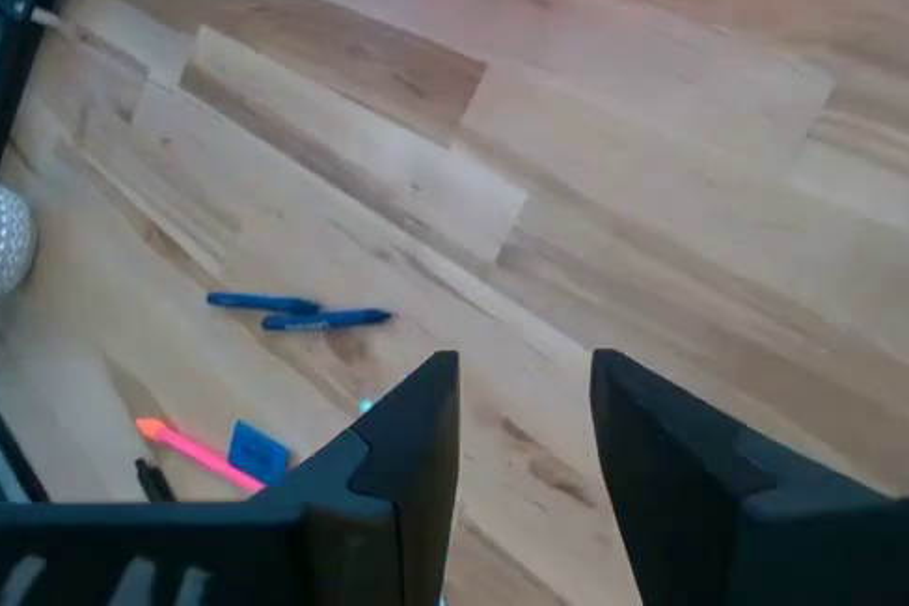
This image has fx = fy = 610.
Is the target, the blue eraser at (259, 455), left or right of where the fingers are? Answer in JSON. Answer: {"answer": "left"}
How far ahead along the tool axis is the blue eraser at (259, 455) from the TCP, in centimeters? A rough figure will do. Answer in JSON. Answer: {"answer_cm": 17}
